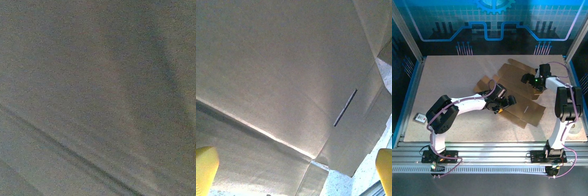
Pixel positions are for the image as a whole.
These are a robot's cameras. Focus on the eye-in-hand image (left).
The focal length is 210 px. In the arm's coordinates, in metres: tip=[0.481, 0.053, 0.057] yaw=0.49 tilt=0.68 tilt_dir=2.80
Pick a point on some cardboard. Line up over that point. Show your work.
Cardboard: pixel (77, 22)
Where the gripper would land: (123, 127)
Gap right in the picture: about -0.033 m
Gap up in the picture: about 0.071 m
Picture right, in the arm's axes = (cos(yaw), sin(yaw)) = (cos(0.49), sin(0.49)) = (0.882, 0.471)
Picture up, in the arm's axes = (-sin(yaw), cos(yaw)) = (-0.471, 0.882)
Move = gap right * picture right + gap up * picture up = -0.033 * (0.882, 0.471) + 0.071 * (-0.471, 0.882) = (-0.063, 0.047) m
Goal = tip + move = (0.481, 0.053) + (-0.063, 0.047) = (0.418, 0.100) m
Distance to move = sqrt((-0.063)^2 + 0.047^2) = 0.079 m
Lined up already (within 0.02 m)? 0.079 >= 0.02, so no
